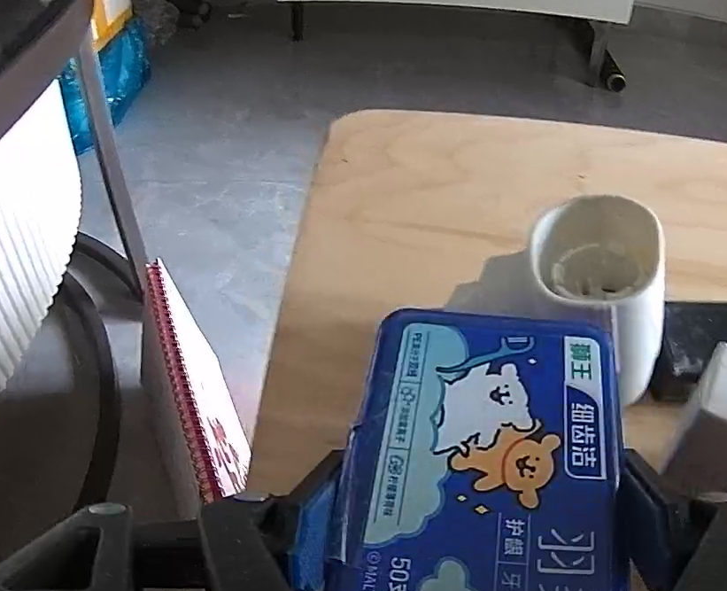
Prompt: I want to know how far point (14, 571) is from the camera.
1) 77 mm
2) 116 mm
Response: 1)

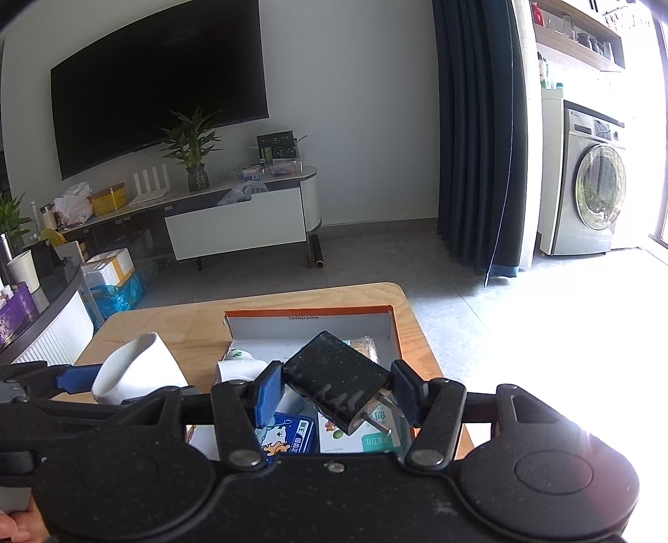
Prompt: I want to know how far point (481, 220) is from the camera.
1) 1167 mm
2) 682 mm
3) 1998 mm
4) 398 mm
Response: 1)

